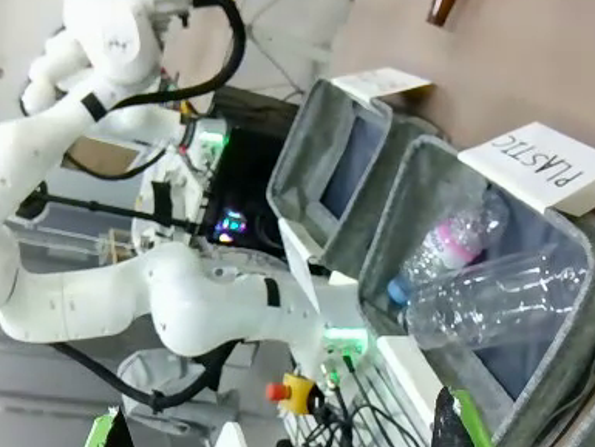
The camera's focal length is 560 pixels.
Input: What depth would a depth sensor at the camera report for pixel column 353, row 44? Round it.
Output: 98 cm
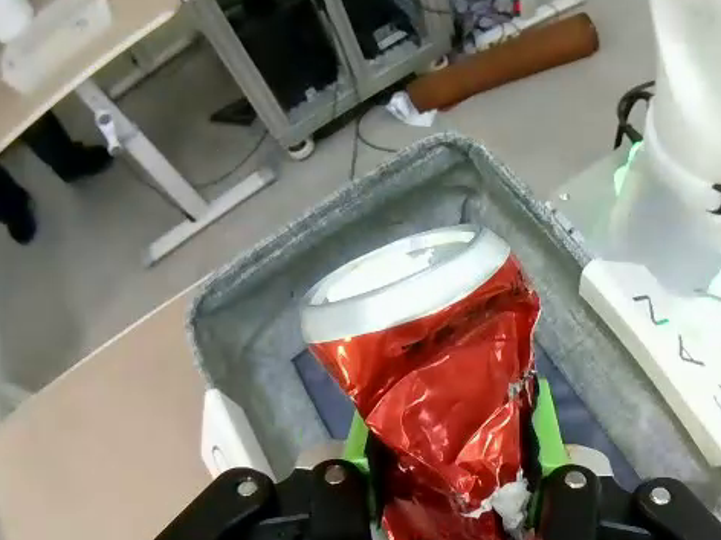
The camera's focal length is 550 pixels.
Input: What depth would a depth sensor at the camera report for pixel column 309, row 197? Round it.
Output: 159 cm
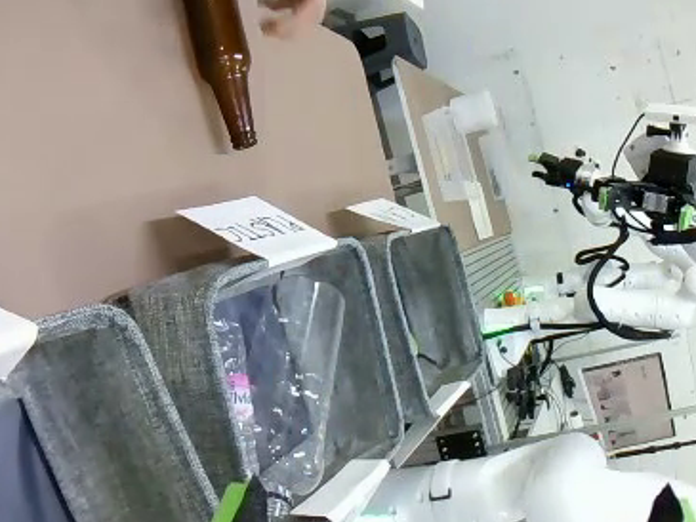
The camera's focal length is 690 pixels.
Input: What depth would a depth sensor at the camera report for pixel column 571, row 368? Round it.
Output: 299 cm
